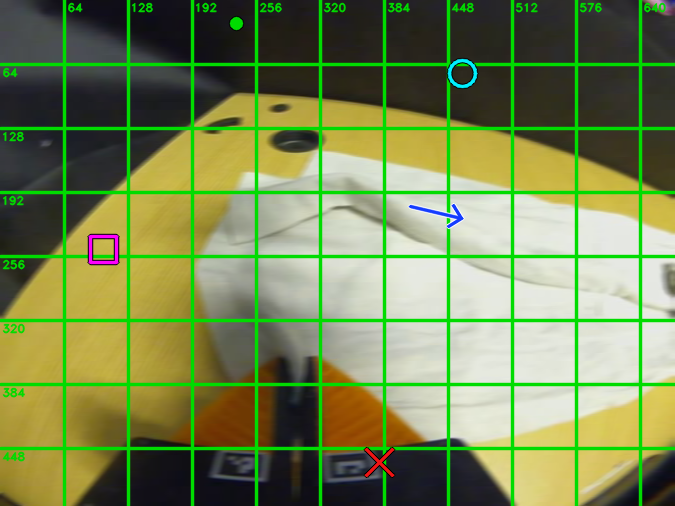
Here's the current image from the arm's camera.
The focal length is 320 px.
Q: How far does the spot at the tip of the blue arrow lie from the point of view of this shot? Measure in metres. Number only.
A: 0.215
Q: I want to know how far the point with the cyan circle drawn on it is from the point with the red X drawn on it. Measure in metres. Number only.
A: 0.379
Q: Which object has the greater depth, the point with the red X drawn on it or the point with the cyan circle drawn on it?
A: point with the cyan circle drawn on it
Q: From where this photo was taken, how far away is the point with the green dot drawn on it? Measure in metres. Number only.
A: 0.250
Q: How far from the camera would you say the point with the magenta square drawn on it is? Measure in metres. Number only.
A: 0.179
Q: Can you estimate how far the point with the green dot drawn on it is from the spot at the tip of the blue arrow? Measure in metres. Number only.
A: 0.332
